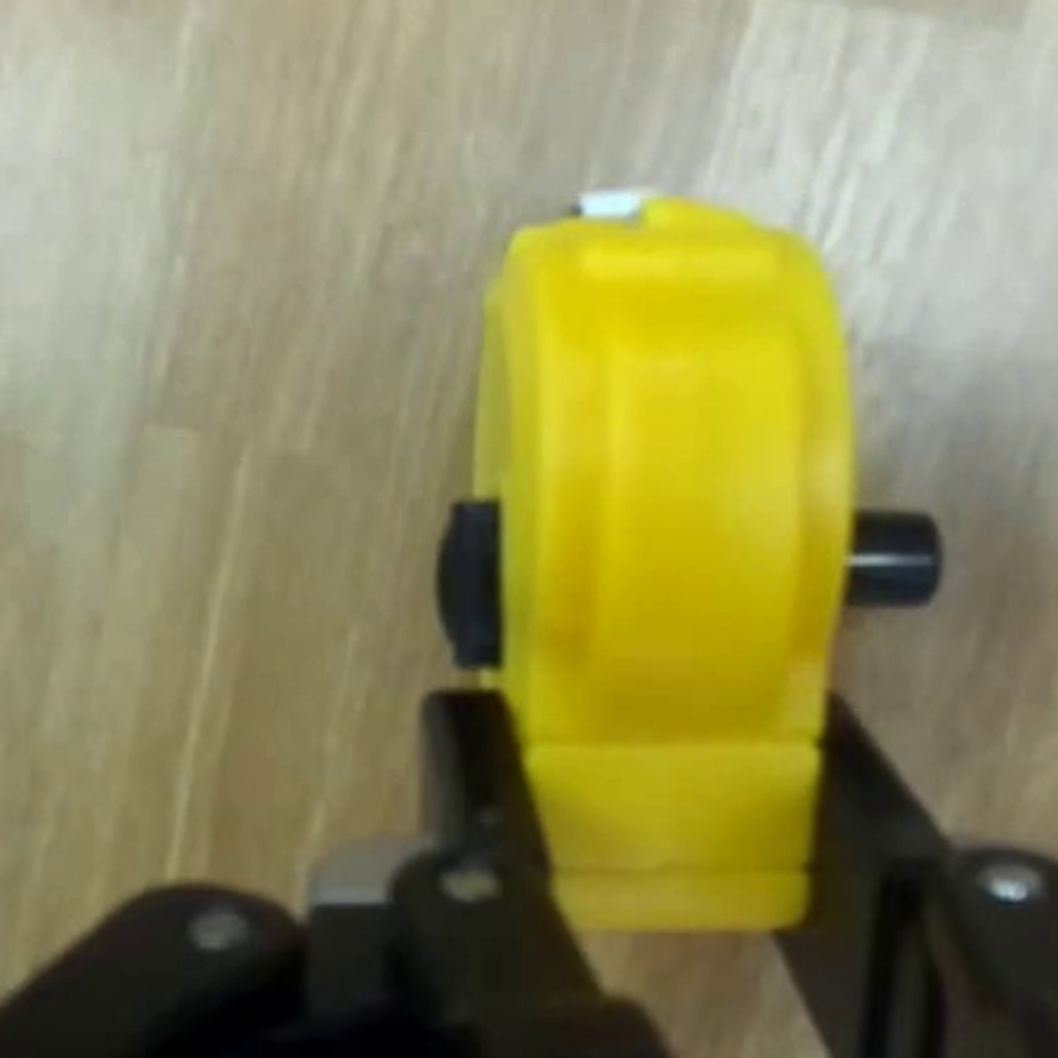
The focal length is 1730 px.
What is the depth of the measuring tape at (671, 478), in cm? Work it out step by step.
True span ≈ 6.7 cm
Edges: (666, 931), (683, 199)
Span in the image = sqrt((683 - 666)^2 + (931 - 199)^2) = 732 px
Distance from the camera = focal length * true span / span in the image = 1730 * 6.7 / 732 = 15.8 cm
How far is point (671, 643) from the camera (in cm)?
14.8
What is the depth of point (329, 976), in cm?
12.4
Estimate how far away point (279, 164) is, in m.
0.195
